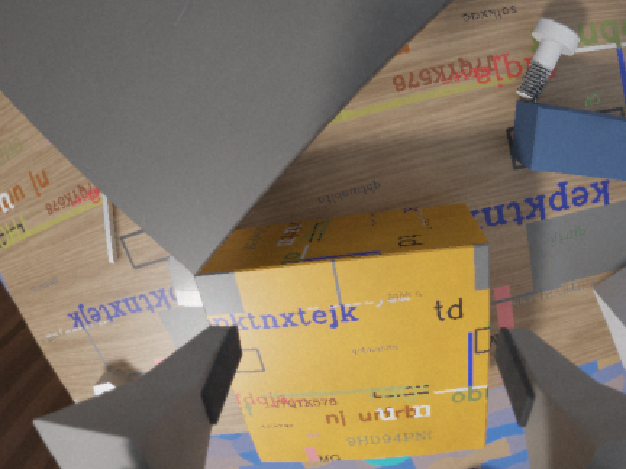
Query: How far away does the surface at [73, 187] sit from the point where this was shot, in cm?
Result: roughly 25.4 cm
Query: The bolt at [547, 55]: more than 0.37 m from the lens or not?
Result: nope
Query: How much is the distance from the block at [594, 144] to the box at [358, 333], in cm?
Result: roughly 14.0 cm
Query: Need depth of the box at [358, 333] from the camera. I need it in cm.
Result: roughly 19.3 cm
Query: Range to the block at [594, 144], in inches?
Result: roughly 6.7 in
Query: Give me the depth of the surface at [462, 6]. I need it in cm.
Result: roughly 18.9 cm
